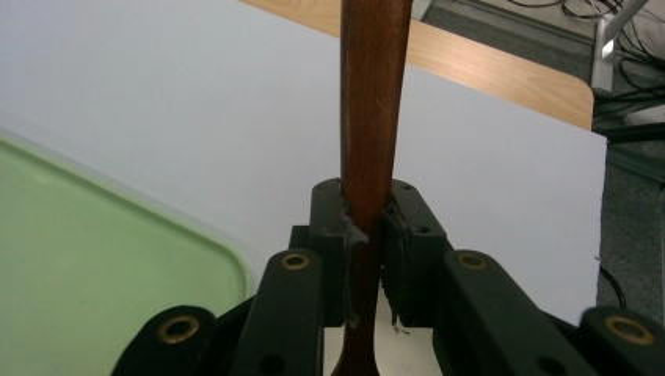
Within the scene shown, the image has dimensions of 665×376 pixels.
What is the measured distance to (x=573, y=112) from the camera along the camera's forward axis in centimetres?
34.9

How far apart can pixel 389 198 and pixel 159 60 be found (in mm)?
301

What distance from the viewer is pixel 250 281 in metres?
0.212

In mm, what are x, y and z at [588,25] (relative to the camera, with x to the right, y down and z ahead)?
(1139, -718, 1500)

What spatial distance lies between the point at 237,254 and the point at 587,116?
1.198 ft

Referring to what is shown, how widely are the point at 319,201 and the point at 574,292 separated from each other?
0.236m

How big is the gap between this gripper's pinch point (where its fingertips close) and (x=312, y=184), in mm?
151

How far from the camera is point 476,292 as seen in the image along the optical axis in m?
0.062

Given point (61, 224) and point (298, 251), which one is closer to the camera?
point (298, 251)

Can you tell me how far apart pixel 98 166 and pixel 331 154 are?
0.177 meters

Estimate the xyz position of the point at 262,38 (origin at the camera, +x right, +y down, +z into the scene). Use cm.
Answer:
(-6.8, -14.6, 33.2)

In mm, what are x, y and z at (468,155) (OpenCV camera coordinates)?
(114, -27, 285)

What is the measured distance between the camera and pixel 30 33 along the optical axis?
1.024 ft

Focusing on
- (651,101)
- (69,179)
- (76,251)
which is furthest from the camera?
(651,101)

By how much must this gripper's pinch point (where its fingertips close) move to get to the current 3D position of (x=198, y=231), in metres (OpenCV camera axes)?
(-0.097, 0.022, 0.112)

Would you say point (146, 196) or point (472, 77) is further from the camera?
point (472, 77)

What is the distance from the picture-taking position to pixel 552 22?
1.489 m

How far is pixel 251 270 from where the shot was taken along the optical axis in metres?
0.227

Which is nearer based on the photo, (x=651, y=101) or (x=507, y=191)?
(x=507, y=191)

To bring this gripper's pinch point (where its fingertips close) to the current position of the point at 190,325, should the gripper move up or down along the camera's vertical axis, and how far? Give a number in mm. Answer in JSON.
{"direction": "down", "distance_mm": 17}

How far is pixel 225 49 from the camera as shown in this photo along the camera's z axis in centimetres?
32.2

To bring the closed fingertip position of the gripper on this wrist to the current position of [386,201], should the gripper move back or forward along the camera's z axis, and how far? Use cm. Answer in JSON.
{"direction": "back", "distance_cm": 2.2}

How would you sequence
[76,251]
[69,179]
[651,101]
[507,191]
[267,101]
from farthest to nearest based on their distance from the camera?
[651,101], [267,101], [507,191], [69,179], [76,251]

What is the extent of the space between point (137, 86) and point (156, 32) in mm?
71

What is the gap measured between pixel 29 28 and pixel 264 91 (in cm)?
23.0

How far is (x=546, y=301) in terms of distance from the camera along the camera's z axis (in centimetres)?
23.2

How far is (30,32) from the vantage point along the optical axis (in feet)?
1.028
